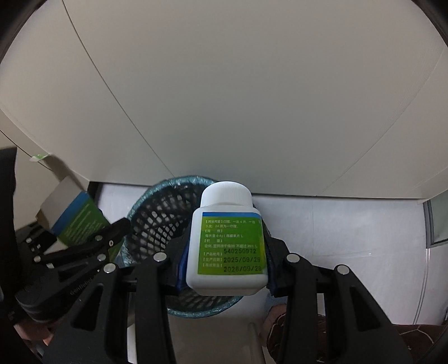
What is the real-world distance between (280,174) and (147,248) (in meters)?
0.34

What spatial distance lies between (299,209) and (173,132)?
45.6 cm

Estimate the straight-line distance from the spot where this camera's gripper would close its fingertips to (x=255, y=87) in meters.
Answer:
0.14

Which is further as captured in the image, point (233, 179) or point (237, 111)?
point (233, 179)

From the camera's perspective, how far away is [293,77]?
133mm

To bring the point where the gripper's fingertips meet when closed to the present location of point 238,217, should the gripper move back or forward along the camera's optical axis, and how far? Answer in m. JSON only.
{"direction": "back", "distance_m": 0.036}

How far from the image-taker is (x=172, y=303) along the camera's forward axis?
0.883 ft

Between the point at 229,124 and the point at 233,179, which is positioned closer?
the point at 229,124

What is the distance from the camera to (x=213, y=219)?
0.297ft

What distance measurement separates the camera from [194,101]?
179 millimetres

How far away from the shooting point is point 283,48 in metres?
0.11

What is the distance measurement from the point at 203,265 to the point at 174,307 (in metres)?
0.29

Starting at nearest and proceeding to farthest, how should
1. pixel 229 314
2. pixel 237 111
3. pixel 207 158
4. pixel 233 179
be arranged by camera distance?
pixel 237 111 < pixel 207 158 < pixel 233 179 < pixel 229 314

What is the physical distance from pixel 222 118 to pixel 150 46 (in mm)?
124

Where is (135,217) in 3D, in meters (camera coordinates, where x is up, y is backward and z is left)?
(-0.073, -0.321, 0.197)

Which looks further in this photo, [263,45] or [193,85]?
[193,85]

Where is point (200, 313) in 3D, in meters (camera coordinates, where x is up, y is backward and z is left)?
(-0.234, -0.240, 0.049)

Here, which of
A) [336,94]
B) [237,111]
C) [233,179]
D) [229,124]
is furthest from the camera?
[233,179]

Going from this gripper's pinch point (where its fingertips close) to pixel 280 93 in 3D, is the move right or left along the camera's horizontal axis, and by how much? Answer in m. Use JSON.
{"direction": "right", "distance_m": 0.052}

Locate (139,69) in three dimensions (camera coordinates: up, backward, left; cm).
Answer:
(11.7, -13.2, 9.1)

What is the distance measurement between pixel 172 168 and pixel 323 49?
0.35 meters

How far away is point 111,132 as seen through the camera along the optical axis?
9.55 inches

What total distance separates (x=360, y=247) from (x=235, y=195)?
62.2 centimetres

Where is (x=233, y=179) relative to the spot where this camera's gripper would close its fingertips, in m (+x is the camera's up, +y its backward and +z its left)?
(0.044, -0.256, -0.010)

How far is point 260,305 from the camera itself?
433 mm

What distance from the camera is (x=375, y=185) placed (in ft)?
1.11

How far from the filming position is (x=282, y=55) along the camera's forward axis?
0.371 ft
